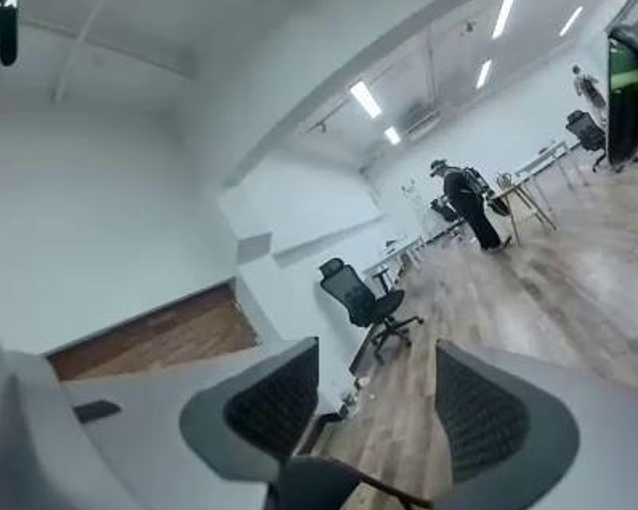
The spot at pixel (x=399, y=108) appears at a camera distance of 467 cm.
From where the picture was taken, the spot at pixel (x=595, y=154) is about 249 cm away.
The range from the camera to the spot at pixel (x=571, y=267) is 132 cm.
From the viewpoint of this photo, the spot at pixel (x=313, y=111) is 163 cm away.
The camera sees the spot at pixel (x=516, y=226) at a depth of 292 cm.
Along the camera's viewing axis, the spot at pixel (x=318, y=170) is 443 cm out.
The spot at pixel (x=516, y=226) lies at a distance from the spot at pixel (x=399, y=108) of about 368 cm.
